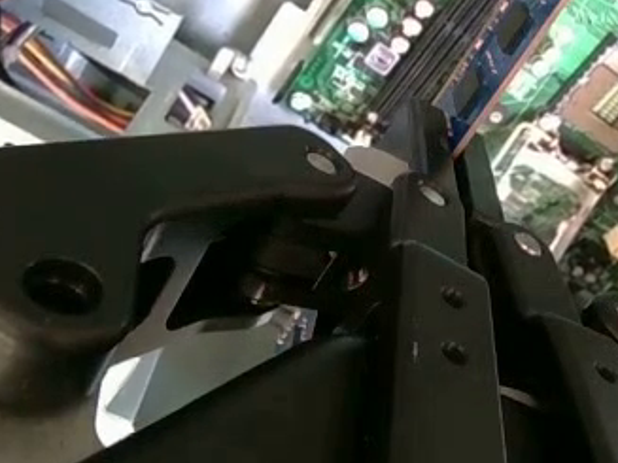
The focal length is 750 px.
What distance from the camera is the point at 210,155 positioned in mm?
101

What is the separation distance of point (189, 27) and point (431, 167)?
218 mm

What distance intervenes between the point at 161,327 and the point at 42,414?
2.8cm

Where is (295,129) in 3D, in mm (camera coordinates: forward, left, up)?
(118, 2, 16)

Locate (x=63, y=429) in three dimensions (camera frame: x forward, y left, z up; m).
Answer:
(0.072, 0.022, -0.018)

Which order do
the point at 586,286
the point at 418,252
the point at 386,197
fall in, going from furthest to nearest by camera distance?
the point at 586,286 → the point at 386,197 → the point at 418,252

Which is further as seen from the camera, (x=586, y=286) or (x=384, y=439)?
(x=586, y=286)

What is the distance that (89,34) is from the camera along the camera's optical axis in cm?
27.0

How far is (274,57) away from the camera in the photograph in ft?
1.041

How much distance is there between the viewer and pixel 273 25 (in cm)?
30.8

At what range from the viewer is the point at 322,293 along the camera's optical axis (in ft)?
0.378

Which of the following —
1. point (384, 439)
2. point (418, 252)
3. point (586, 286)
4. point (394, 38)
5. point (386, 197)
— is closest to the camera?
point (384, 439)

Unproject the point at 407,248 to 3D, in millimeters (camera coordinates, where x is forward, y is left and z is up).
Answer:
(99, -13, -2)

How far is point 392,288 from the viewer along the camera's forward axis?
9.3 centimetres

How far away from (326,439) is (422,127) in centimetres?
8.4

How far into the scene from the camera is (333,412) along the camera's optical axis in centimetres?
7.8

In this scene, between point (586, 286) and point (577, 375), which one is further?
point (586, 286)

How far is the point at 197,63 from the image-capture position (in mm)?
314

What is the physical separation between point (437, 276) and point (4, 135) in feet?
0.397

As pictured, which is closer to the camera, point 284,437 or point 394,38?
point 284,437

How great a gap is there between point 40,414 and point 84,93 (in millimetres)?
263

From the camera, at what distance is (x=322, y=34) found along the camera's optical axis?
30.7cm

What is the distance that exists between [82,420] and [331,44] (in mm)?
253
